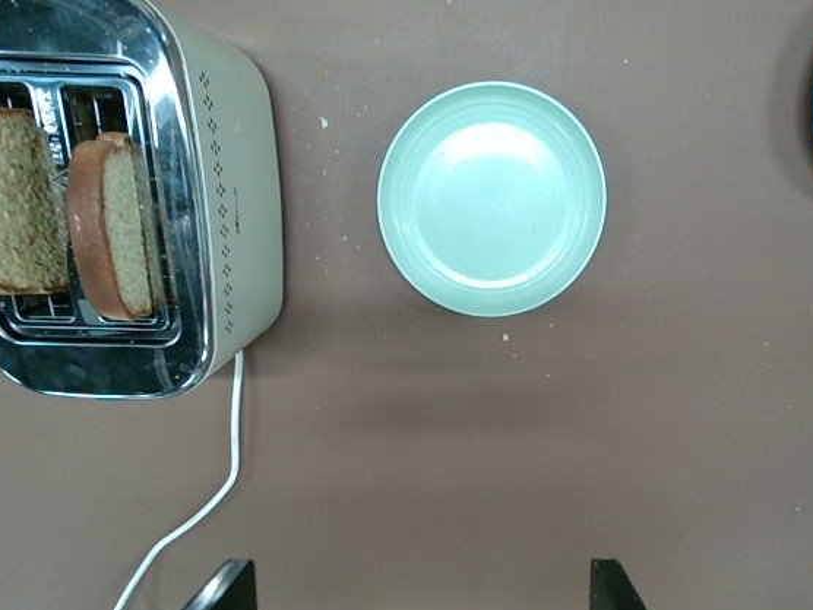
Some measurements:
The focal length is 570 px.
The toaster sits toward which compass direction, west or east, if this photo was taken with the camera level and looking north? West.
Starting from the middle of the photo, should the arm slide right or left to touch the toaster? Left.
